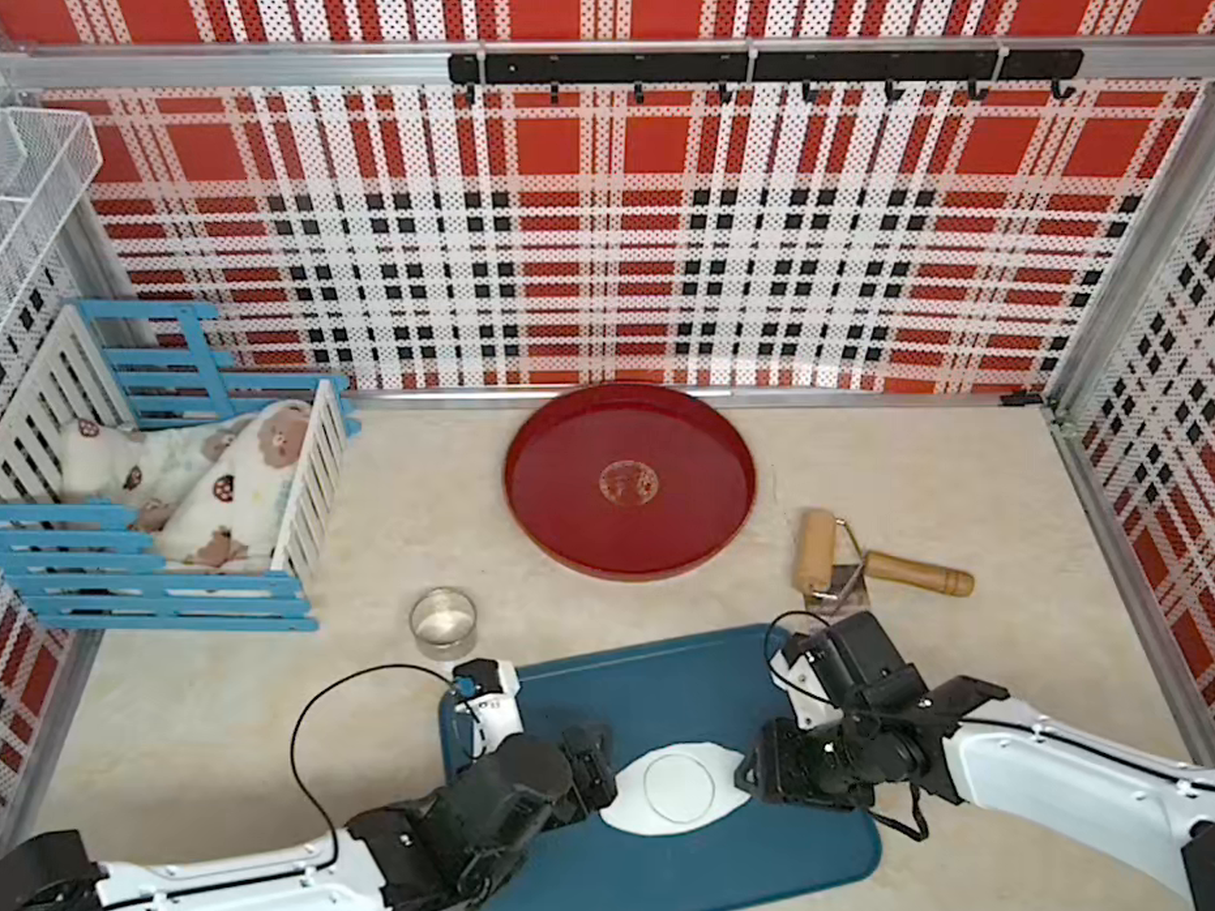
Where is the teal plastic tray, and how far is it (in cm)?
(452, 745), 93.4 cm
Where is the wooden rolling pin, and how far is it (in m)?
(830, 561), 1.053 m
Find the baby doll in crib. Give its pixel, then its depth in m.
(212, 492), 1.058 m
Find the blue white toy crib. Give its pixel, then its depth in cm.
(116, 477), 105.4 cm
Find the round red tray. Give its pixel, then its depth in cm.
(645, 482), 114.3 cm
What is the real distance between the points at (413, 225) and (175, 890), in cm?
79.1
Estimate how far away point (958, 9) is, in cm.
89.9
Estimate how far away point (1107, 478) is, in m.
1.20
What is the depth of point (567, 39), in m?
0.91
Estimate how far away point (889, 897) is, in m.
0.85
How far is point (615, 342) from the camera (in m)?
1.25
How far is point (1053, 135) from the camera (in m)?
1.00
